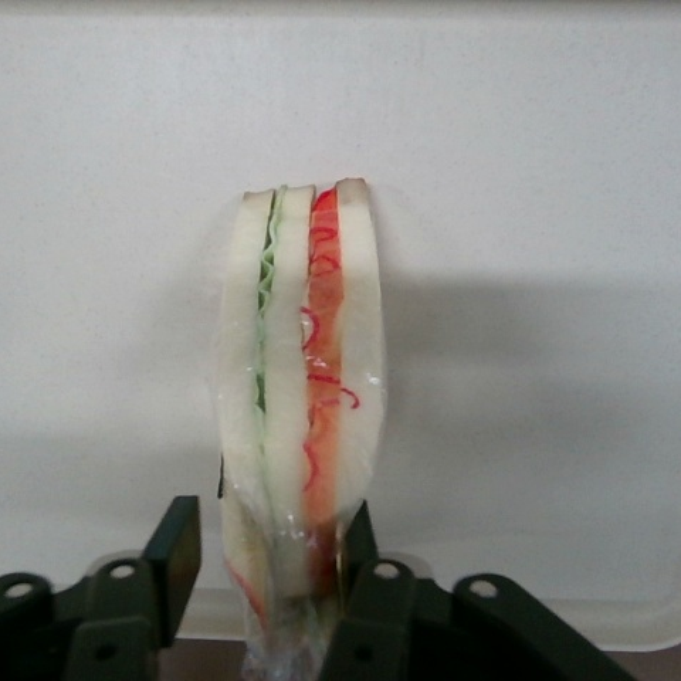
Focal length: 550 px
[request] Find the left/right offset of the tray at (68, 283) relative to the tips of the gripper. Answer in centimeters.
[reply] 8.4 cm to the left
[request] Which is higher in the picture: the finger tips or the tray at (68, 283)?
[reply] The tray at (68, 283)
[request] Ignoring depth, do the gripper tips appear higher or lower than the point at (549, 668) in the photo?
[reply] Higher
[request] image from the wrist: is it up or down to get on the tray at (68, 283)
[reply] Up
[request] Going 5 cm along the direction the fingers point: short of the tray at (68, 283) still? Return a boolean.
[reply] True
